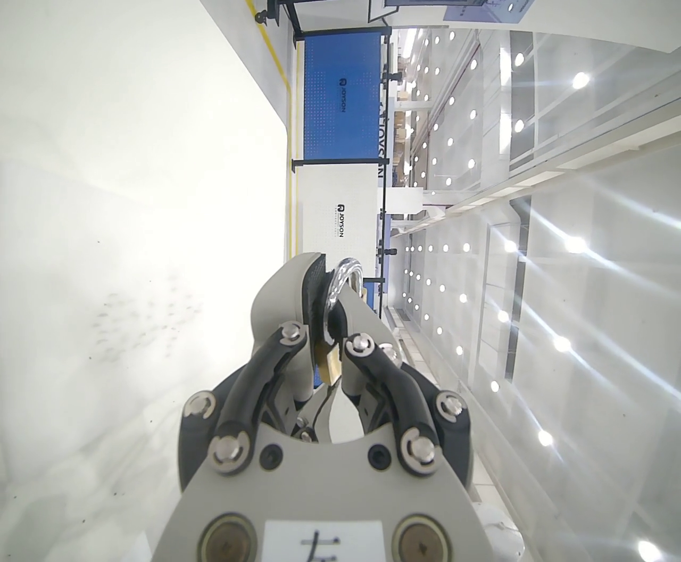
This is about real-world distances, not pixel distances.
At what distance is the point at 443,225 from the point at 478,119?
2885 mm

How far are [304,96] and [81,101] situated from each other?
4.123 meters

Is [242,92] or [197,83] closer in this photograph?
[197,83]

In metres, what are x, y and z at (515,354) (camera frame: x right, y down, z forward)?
(4.262, 1.664, 5.725)

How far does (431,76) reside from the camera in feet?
19.256

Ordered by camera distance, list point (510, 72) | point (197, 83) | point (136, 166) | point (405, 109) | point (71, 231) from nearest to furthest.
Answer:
point (71, 231) → point (136, 166) → point (197, 83) → point (510, 72) → point (405, 109)

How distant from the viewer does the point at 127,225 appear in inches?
8.62

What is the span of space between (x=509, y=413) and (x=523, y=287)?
3016mm

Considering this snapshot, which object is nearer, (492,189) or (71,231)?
(71,231)

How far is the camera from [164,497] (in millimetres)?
294

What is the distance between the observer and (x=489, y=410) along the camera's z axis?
6339 millimetres

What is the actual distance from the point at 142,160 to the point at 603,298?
5945 mm

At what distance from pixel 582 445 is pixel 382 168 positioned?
19.743 ft

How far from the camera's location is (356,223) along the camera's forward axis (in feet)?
11.742

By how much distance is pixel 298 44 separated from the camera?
3354 mm

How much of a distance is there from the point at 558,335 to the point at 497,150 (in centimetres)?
383.7

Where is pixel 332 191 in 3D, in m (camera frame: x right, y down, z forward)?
(0.020, -1.283, 3.592)

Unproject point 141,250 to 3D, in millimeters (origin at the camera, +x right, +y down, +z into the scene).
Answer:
(-182, -31, 236)

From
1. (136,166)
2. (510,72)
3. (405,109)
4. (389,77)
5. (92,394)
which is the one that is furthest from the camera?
(405,109)

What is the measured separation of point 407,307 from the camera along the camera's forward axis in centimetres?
879.3

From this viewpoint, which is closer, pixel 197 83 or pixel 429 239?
pixel 197 83

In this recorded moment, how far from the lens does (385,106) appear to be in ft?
11.022

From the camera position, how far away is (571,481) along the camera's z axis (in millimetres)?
4306
